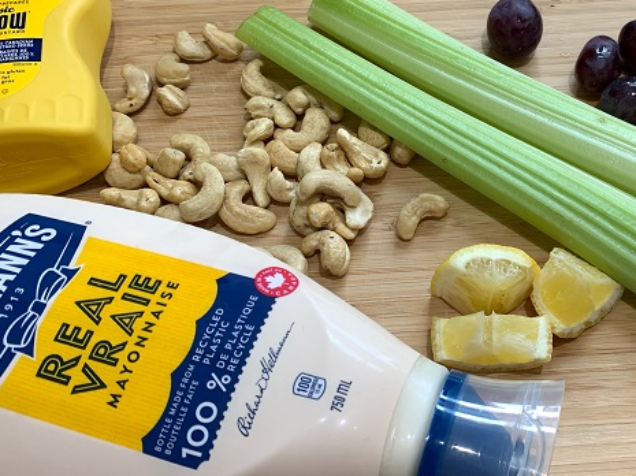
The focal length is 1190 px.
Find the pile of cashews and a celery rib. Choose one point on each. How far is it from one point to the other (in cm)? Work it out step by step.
Pile of cashews: at (264, 160), depth ≈ 41.1 cm
Celery rib: at (631, 248), depth ≈ 38.9 cm
Offset in the image plane ≈ 12.6 cm
Depth offset = 41.1 - 38.9 = 2.2 cm
Straight-line distance = √(offset in the image plane² + depth offset²) = √(12.6² + 2.2²) = 12.8 cm
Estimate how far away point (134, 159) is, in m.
0.412
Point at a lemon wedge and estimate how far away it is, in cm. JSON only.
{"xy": [491, 342], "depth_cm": 36.9}
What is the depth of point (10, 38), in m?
0.409
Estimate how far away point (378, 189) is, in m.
0.419
